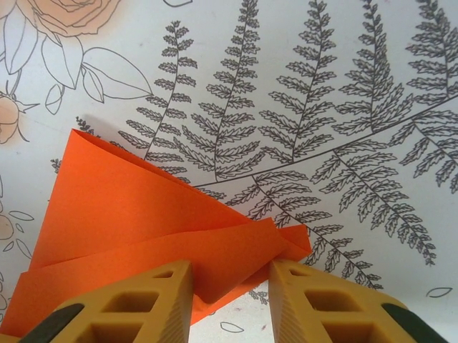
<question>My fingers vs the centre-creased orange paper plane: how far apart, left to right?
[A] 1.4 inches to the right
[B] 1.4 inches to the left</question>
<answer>B</answer>
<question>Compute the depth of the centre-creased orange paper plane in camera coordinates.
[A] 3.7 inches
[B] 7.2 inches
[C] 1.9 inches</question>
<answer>A</answer>
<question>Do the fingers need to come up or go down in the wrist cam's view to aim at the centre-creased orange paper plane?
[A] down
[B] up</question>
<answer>B</answer>
